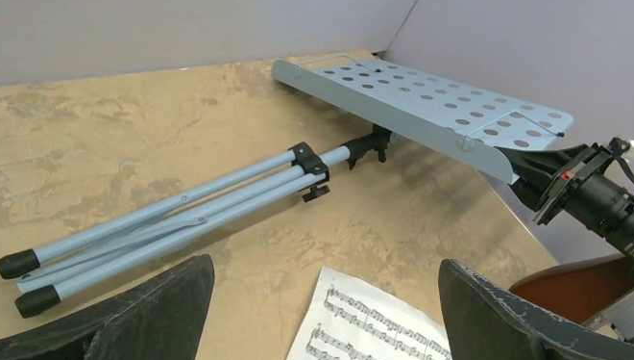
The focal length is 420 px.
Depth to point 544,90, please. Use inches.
The camera is 27.1 inches from point 544,90.
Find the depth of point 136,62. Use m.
0.568 metres from the camera.
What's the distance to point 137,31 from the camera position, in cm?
Close to 53.7 centimetres.
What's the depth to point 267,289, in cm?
Around 45.8 centimetres.
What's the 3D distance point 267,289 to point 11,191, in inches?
Just about 10.6 inches.
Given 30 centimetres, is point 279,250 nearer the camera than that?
no
